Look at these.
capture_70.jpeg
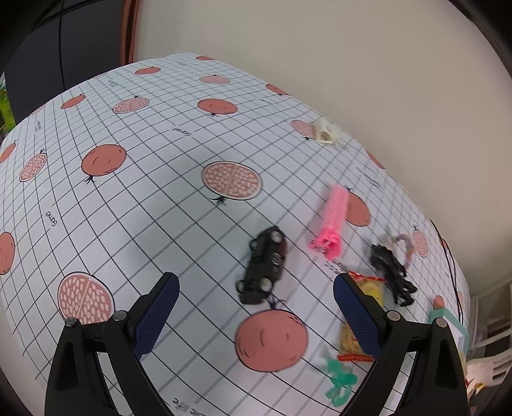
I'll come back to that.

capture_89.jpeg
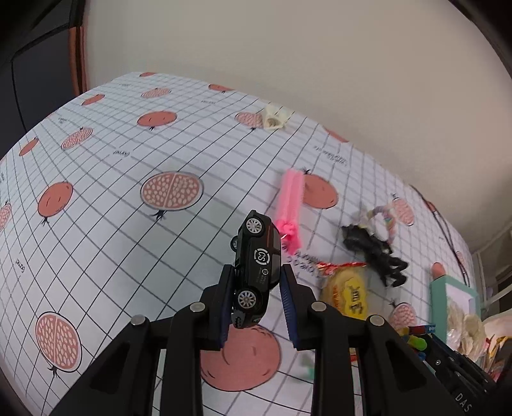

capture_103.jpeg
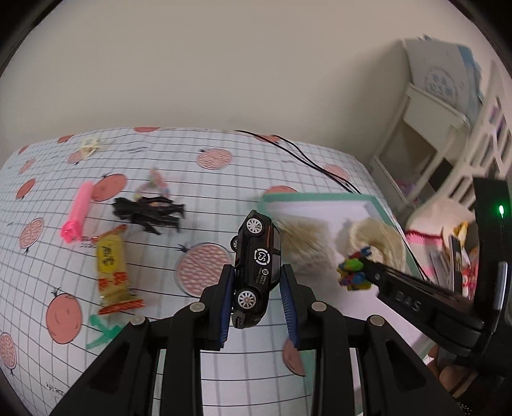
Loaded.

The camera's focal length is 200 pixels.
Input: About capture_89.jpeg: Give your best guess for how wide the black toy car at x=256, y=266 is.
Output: 27 millimetres
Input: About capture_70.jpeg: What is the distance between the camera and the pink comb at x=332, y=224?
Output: 208 millimetres
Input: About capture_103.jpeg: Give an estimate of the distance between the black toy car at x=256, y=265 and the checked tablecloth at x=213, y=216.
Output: 168 millimetres
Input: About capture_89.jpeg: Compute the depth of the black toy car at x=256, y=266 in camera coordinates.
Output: 108 millimetres
